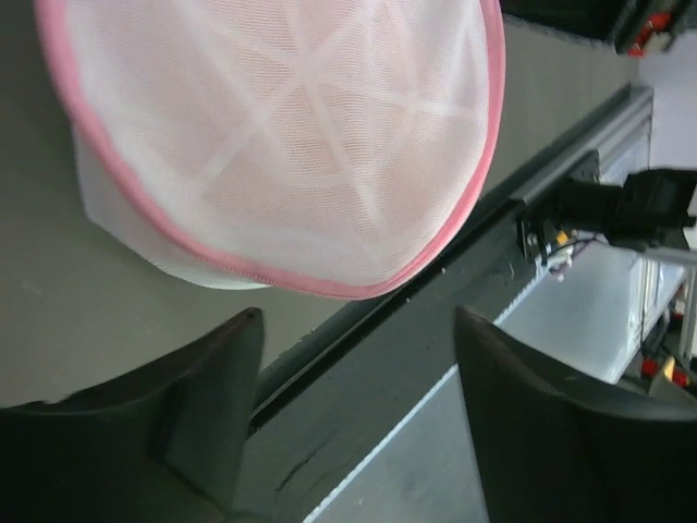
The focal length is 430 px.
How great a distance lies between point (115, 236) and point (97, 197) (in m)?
0.023

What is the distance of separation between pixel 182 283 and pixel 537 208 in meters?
0.411

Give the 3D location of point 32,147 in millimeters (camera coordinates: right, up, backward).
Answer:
(-148, 52, -193)

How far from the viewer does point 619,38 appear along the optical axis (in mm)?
178

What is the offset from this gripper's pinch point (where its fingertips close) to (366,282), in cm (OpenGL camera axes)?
(0.4, 1.2, -1.0)

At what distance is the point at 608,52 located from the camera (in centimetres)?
55.3

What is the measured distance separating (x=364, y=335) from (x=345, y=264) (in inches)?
8.92

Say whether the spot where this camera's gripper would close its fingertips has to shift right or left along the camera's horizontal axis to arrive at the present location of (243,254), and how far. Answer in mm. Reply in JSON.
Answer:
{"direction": "left", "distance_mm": 37}

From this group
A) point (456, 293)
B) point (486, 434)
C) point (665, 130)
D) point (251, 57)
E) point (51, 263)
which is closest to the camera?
point (486, 434)

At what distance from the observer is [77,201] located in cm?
20.9

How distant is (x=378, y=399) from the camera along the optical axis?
1.304ft

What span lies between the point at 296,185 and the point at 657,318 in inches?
45.29

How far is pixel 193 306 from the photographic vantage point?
26.2 cm

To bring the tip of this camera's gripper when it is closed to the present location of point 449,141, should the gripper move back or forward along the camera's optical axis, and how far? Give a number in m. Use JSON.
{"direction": "forward", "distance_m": 0.021}

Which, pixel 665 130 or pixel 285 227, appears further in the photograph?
pixel 665 130

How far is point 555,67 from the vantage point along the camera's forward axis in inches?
18.64

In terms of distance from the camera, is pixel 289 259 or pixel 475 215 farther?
pixel 475 215

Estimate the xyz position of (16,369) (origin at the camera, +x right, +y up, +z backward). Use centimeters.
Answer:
(-16.8, -5.4, -20.9)

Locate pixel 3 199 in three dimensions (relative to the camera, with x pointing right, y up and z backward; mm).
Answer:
(-159, 28, -191)

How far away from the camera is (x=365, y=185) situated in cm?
15.6

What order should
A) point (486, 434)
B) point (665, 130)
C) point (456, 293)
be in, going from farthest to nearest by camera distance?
point (665, 130)
point (456, 293)
point (486, 434)

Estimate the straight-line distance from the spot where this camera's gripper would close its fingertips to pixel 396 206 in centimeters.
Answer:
4.5

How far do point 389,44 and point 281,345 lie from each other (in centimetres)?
22.3

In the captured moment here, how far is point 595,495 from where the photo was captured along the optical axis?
0.062 meters

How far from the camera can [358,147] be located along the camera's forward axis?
0.154 m

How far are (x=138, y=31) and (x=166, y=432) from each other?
10.3 cm
